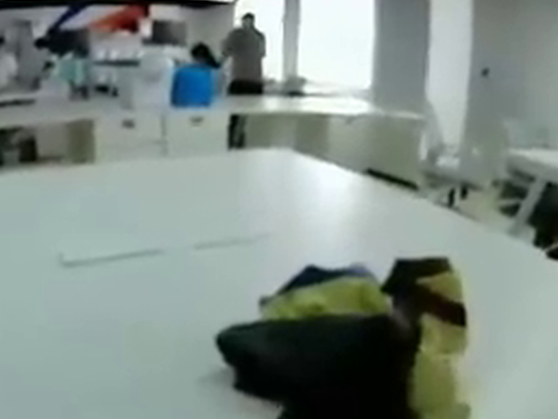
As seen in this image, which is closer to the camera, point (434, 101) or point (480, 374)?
point (480, 374)

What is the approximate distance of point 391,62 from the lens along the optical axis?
4.475 metres

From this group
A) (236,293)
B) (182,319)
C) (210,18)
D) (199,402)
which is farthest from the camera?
(210,18)

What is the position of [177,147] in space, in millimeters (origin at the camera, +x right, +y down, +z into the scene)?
(-558, -353, 2531)

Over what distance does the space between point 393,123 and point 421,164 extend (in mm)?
410

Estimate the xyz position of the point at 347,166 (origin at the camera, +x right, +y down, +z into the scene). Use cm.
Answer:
(50.3, -31.1, 334.3)

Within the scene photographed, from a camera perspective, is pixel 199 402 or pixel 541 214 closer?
pixel 199 402

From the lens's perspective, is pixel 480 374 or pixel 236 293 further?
pixel 236 293

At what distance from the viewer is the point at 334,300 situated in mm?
383

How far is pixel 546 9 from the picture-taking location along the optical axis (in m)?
4.012

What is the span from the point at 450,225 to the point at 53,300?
676 millimetres

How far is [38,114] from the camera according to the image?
7.587ft

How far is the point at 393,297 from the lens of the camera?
1.199 feet

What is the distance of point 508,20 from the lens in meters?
4.406

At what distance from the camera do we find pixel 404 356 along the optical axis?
1.032ft

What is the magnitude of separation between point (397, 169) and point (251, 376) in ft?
11.092

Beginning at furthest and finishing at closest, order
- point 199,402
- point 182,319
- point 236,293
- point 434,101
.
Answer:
point 434,101
point 236,293
point 182,319
point 199,402

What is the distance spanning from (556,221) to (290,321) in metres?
2.644

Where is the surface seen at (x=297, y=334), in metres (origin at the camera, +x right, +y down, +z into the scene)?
(0.016, 0.095, 0.347)

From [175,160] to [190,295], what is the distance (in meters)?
0.699

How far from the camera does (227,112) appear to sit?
8.720 feet

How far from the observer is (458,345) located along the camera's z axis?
346 mm

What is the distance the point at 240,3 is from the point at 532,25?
419.3cm
